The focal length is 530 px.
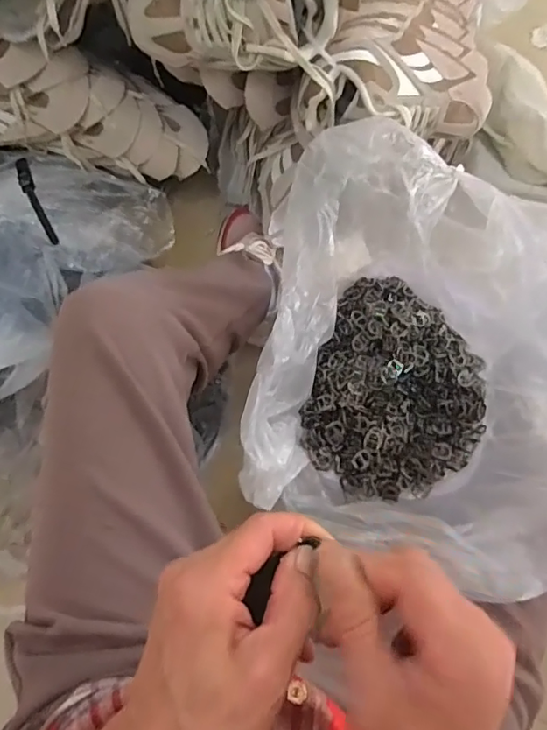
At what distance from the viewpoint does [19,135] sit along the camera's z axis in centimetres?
74.0

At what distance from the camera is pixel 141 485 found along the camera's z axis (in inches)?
16.53

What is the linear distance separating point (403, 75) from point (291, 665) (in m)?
0.590

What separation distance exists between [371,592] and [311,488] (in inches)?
12.83

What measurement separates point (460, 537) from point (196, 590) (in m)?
0.317

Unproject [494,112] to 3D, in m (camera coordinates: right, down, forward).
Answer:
(0.358, -0.412, 0.823)

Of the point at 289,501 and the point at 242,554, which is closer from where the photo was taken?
the point at 242,554

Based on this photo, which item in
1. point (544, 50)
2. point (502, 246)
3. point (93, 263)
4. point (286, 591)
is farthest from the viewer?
point (544, 50)

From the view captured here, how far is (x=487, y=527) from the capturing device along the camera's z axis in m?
0.464

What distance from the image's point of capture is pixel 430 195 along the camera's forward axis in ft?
1.731

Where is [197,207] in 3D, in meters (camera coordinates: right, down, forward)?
(-0.137, -0.288, 0.934)

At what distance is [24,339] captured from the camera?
0.607m

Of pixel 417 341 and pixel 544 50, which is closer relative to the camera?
pixel 417 341

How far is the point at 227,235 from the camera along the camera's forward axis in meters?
0.863

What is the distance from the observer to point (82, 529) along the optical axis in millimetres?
412

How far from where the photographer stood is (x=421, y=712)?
0.198 metres

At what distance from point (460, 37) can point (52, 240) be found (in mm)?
604

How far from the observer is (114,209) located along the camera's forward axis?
76.9 centimetres

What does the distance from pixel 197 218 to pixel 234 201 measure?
82mm

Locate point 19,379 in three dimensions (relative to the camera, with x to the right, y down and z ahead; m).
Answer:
(-0.307, 0.015, 0.645)

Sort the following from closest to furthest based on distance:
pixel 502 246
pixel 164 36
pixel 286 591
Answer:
pixel 286 591, pixel 502 246, pixel 164 36

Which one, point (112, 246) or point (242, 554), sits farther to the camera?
point (112, 246)

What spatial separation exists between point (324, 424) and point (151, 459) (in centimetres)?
21.3
